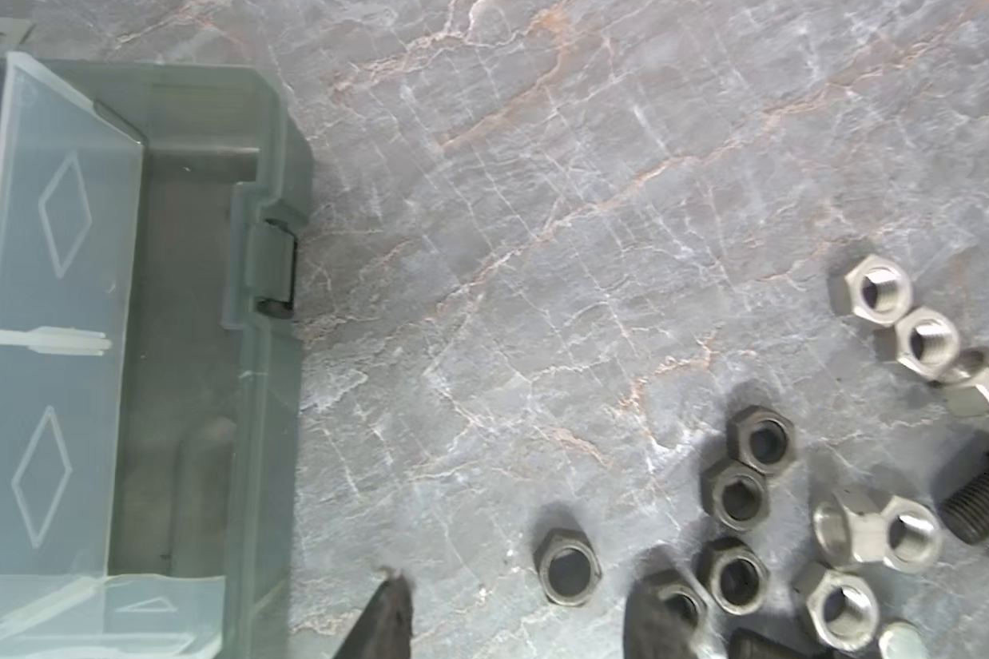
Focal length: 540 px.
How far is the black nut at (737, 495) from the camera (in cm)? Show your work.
True size ≈ 2.3 cm
Endpoints: (702, 495), (768, 495)
Size in pixels = 768 - 702 = 66 px
Depth = focal length * true size / size in pixels = 540 * 2.3 / 66 = 18.8 cm
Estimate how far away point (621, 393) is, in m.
0.194
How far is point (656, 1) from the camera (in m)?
0.209
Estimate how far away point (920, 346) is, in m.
0.201
